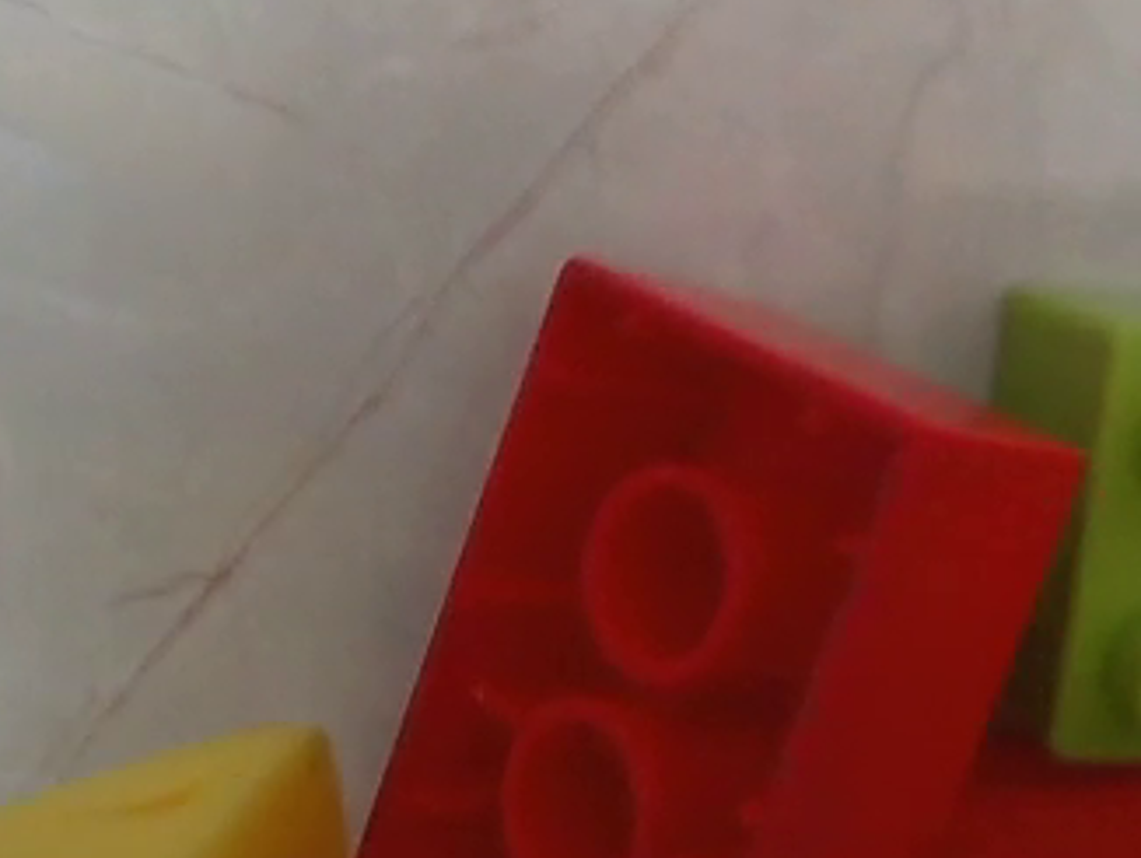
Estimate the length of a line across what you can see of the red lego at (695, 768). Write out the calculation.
Physical span: about 3.5 cm
Edges: (423, 672), (934, 853)
Apparent span = sqrt((934 - 423)^2 + (853 - 672)^2) = 542 px
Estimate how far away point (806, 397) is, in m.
0.078
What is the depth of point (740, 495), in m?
0.080
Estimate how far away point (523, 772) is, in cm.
8.4
